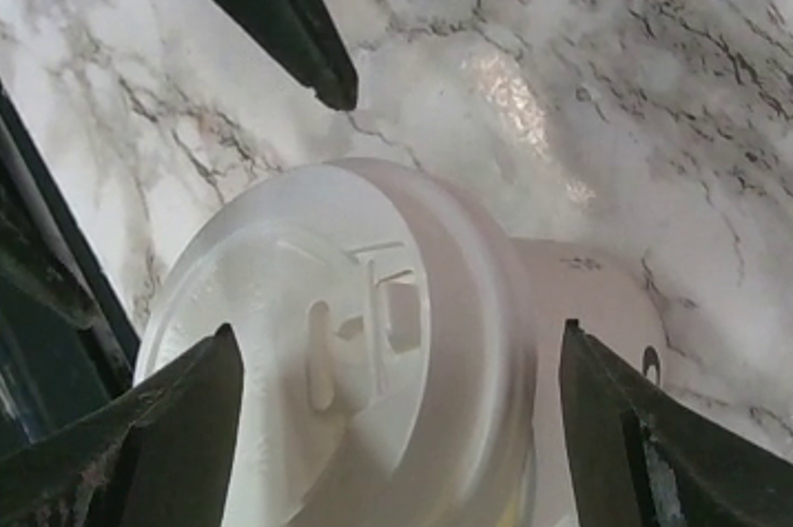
Query: What's the camera's distance to the white lid seen at (371, 293) in centimeters? Round it. Just the number.
Result: 15
